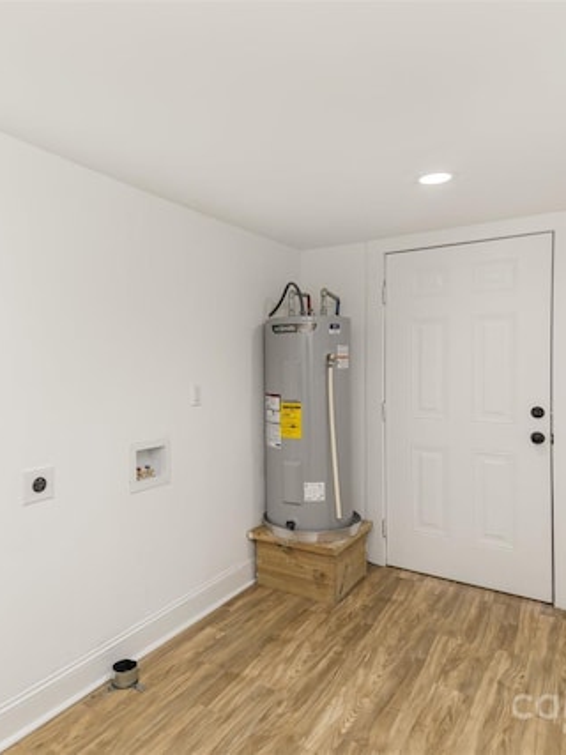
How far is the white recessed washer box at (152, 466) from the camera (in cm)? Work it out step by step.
Edge pixels: (149, 441), (149, 489)
Physical size ≈ 23.3 cm
Size in pixels = 489 − 441 = 48 px
Focal length ≈ 520 px
Distance from the camera = focal length × physical size / size in pixels = 520 × 23.3 / 48 = 252.4 cm
